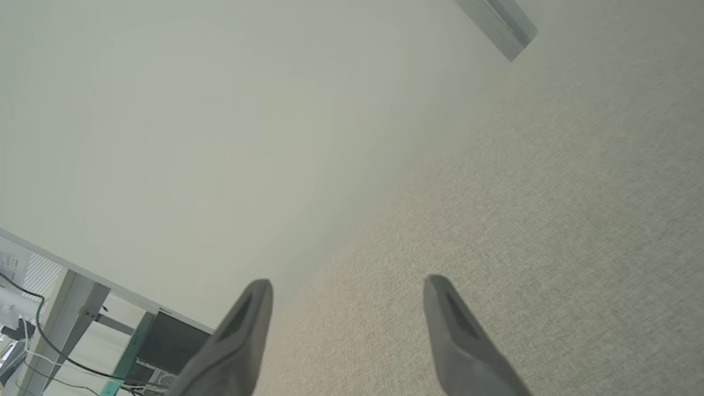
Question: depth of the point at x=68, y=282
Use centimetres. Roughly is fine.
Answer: 96 cm

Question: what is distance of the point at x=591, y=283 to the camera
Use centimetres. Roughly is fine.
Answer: 19 cm

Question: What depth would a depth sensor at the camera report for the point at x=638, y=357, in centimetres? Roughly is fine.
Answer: 16 cm

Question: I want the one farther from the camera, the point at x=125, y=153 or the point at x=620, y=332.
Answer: the point at x=125, y=153

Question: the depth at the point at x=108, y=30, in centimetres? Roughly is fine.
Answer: 69 cm

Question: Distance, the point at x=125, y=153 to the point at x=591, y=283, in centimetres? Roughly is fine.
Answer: 85 cm

